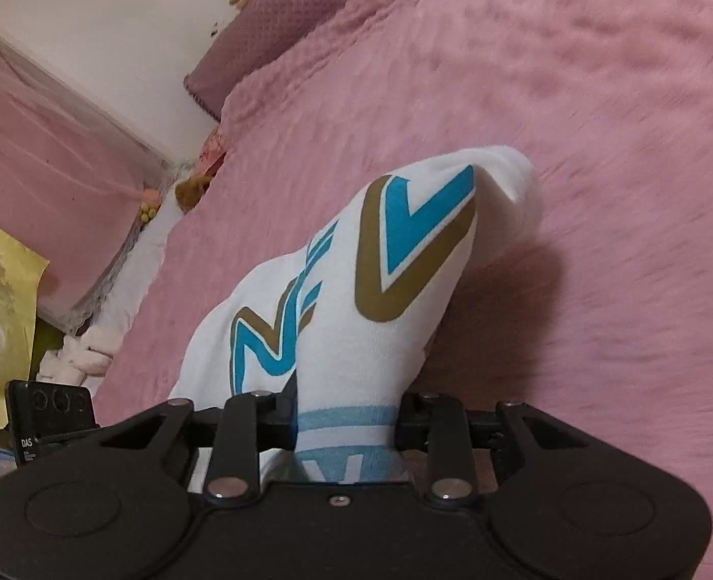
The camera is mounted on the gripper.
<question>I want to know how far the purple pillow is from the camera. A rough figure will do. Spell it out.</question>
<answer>One hundred thirty-six centimetres.</answer>
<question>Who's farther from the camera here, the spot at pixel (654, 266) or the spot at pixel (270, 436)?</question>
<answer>The spot at pixel (654, 266).</answer>
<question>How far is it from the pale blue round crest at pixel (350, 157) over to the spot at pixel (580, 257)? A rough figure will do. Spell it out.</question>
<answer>Not in the image.</answer>
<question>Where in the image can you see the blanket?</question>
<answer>(593, 165)</answer>
